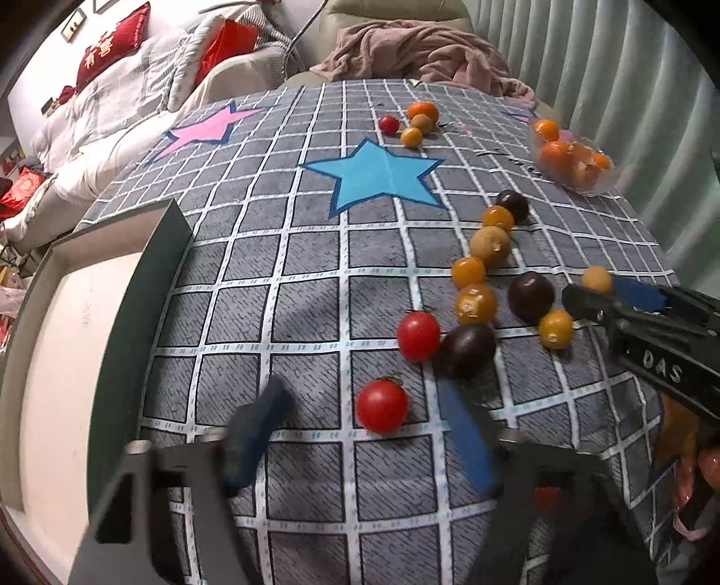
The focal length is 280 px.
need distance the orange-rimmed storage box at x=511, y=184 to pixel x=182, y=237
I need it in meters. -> No orange-rimmed storage box in view
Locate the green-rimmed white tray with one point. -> x=149, y=293
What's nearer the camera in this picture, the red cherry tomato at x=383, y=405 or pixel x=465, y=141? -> The red cherry tomato at x=383, y=405
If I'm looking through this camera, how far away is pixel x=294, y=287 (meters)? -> 0.150 m
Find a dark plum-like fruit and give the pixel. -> x=470, y=349
